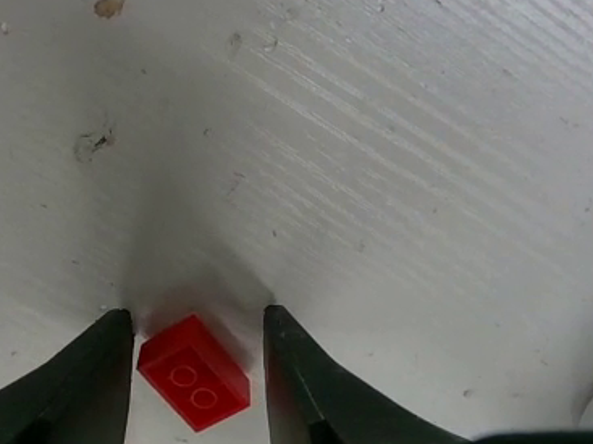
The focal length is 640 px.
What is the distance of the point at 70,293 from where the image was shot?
0.470 feet

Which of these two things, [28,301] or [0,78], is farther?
[28,301]

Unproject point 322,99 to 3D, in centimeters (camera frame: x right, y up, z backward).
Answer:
(0.5, 2.4, -12.9)

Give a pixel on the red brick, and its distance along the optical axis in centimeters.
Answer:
[194, 373], 14.3 centimeters

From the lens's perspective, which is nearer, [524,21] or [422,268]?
[524,21]

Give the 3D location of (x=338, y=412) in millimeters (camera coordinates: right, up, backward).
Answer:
(5, -25, -85)

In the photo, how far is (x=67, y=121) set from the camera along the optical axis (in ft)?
0.41

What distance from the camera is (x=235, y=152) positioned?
13.2 cm

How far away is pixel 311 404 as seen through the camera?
8.7 cm

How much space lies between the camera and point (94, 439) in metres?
0.10

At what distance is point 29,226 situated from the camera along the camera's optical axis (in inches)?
5.31

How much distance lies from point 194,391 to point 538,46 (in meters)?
0.10

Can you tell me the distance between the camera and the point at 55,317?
0.15 metres

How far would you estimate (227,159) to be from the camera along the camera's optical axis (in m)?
0.13

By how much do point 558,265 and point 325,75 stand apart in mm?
70

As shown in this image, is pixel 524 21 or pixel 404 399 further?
pixel 404 399

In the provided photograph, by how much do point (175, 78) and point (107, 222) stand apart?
0.116 feet

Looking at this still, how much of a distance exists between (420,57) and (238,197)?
4.6 cm
